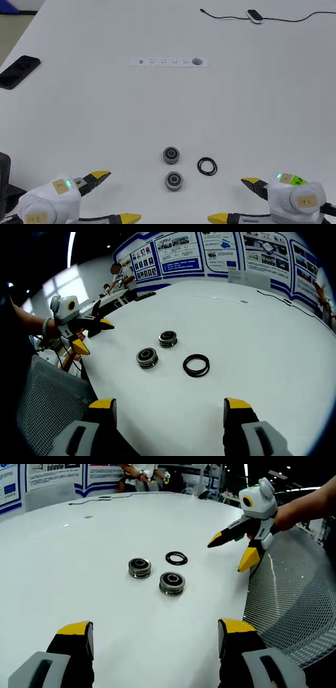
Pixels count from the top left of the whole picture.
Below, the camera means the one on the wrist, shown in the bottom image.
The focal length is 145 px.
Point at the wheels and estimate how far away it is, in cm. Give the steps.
Pixel: (139, 567)
Endpoints: (128, 568), (150, 568)
Span in the image = 150 - 128 = 22 px
True span ≈ 3.8 cm
Distance from the camera = focal length · true span / span in the image = 145 · 3.8 / 22 = 25.0 cm
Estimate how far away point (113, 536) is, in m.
0.404
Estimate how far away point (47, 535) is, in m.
0.382
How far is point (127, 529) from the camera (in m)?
0.458
